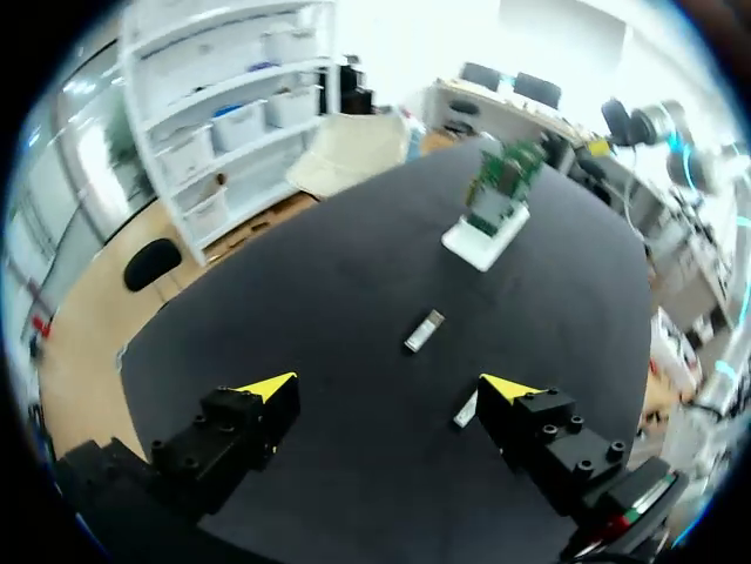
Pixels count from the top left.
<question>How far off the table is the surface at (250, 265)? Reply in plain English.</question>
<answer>Its height is 0.0cm.</answer>
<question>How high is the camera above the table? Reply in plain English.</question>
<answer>It's 25.3cm up.</answer>
